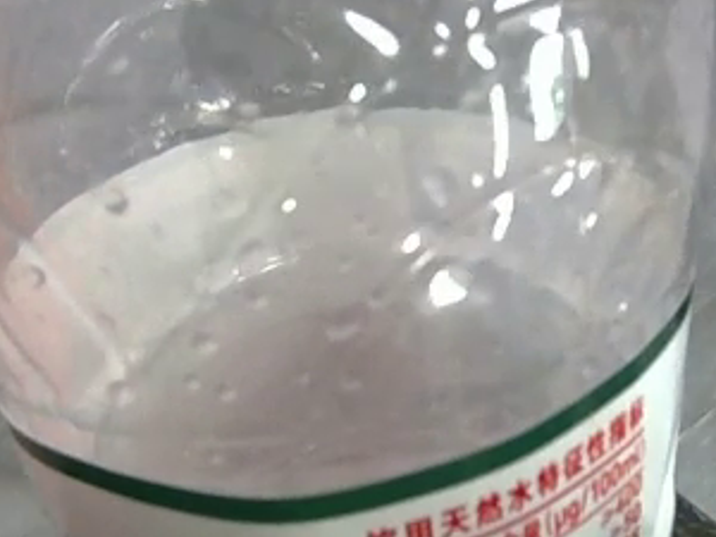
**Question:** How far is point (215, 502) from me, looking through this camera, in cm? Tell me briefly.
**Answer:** Maybe 4.8 centimetres.

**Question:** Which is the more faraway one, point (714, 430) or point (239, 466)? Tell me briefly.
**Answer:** Point (714, 430), I'd say.

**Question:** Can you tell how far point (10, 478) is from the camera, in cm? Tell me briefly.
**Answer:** 36.9 centimetres or so.

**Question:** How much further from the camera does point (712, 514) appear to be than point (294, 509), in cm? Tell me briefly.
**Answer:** About 38.3 centimetres.

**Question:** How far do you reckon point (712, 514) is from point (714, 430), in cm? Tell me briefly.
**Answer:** approx 4.1 centimetres

